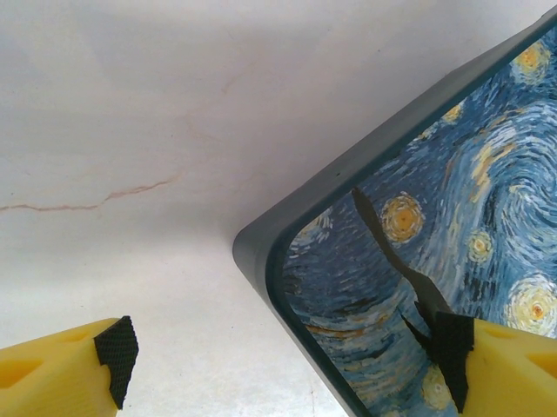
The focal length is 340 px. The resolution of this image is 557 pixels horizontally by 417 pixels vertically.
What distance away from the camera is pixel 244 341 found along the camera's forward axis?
0.150 metres

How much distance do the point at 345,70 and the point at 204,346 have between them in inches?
5.71

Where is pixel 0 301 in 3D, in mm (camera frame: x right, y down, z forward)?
(-104, 35, 126)

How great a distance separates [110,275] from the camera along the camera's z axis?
0.137 m

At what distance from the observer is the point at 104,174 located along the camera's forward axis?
13.8 centimetres

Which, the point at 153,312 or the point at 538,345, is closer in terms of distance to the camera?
the point at 538,345

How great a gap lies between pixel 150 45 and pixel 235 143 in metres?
0.055

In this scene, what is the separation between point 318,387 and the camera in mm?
158

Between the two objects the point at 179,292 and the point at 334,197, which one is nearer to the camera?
the point at 334,197

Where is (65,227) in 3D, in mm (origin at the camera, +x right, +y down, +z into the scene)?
(-84, 8, 133)

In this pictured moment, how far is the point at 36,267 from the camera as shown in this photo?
130 millimetres

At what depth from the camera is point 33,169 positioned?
13.1 cm

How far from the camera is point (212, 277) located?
0.147 m

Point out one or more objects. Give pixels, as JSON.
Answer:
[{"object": "box", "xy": [452, 226]}]

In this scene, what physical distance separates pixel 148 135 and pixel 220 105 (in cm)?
3.4

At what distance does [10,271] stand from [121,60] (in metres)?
0.094

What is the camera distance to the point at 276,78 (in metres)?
0.160
